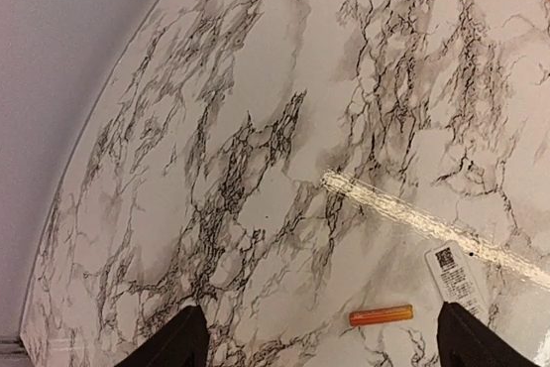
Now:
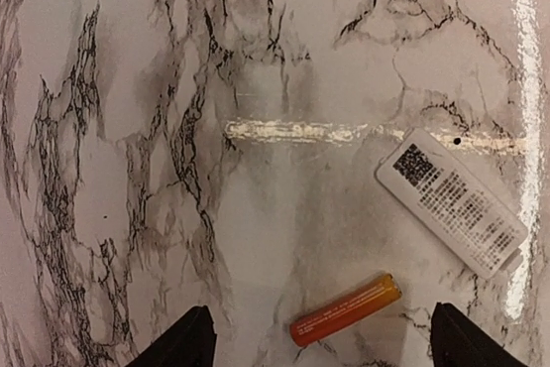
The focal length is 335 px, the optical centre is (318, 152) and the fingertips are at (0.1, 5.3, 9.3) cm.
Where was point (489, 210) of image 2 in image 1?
[471, 293]
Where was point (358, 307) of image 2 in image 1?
[389, 315]
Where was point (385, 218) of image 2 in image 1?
[420, 277]
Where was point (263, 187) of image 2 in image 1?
[368, 239]
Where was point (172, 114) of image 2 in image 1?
[335, 182]
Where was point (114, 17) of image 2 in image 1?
[316, 106]
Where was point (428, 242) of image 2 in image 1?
[436, 297]
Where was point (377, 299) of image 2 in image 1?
[400, 314]
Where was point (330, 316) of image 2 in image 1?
[373, 314]
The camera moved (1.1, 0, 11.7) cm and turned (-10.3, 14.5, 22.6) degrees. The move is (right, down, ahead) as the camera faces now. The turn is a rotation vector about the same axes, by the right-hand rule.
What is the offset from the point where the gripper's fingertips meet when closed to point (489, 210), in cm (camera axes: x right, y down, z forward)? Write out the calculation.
In image 1: (471, 293)
Lens distortion: too large to triangulate
Depth ≈ 10.3 cm
Right of the camera ≈ 5.8 cm
Down from the camera ≈ 2.0 cm
Offset = (right, down, depth) − fingertips = (5.8, 2.0, 10.3) − (0.1, 5.3, 9.3) = (5.7, -3.3, 1.0) cm
Between the fingers? no
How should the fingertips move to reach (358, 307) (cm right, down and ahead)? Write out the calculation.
In image 1: (389, 315)
Lens distortion: too large to triangulate
Depth ≈ 10.8 cm
Right of the camera ≈ 1.4 cm
Down from the camera ≈ 5.4 cm
Offset = (right, down, depth) − fingertips = (1.4, 5.4, 10.8) − (0.1, 5.3, 9.3) = (1.3, 0.1, 1.5) cm
Between the fingers? maybe
